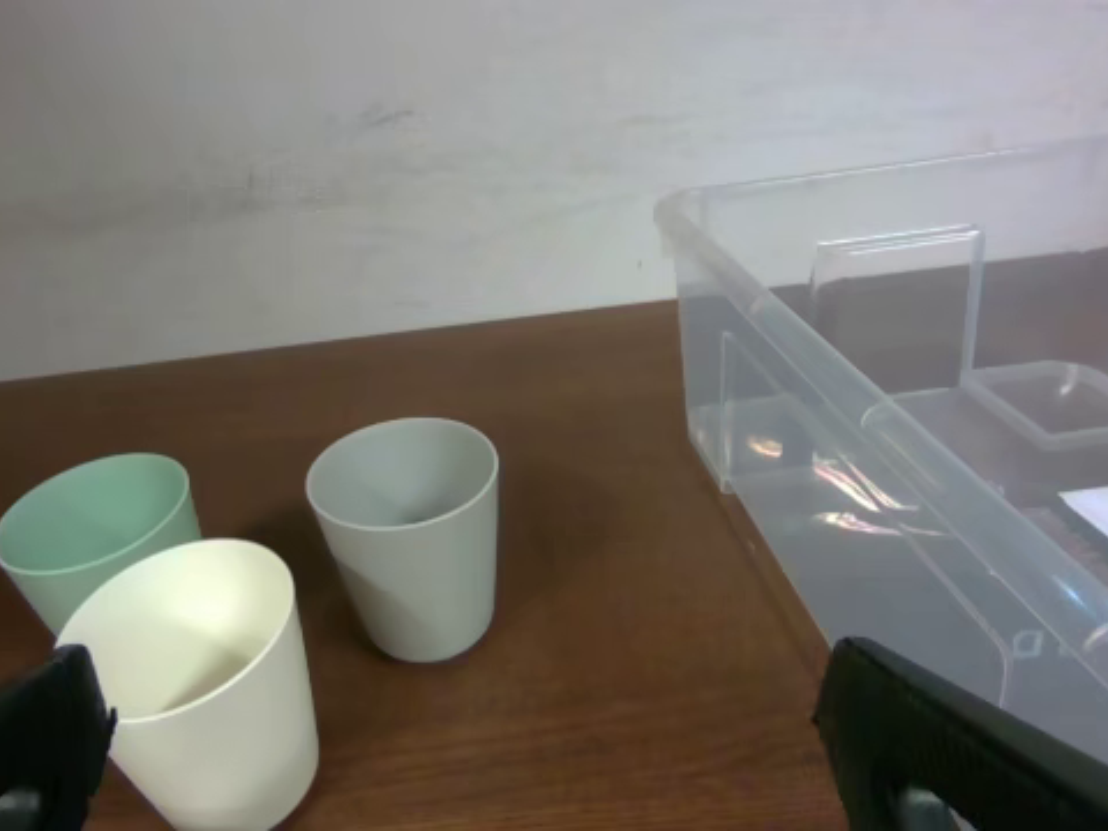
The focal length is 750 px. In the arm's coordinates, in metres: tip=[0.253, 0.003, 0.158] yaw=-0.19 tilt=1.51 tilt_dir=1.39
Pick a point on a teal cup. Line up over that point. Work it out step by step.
Teal cup: pixel (107, 515)
Going straight down, the gripper lands: below the image
Gap right in the image: about -0.177 m
Gap up in the image: about 0.203 m
Image right, in the arm's axes = (cos(yaw), sin(yaw)) = (cos(-0.19), sin(-0.19)) = (0.982, -0.189)
Image up, in the arm's axes = (-sin(yaw), cos(yaw)) = (0.189, 0.982)
Move = gap right * image right + gap up * image up = -0.177 * (0.982, -0.189) + 0.203 * (0.189, 0.982) = (-0.135, 0.233) m
Goal = tip + move = (0.253, 0.003) + (-0.135, 0.233) = (0.118, 0.236) m
Length of the move = sqrt((-0.135)^2 + 0.233^2) = 0.269 m
Already lined up (within 0.02 m)? 0.269 >= 0.02, so no
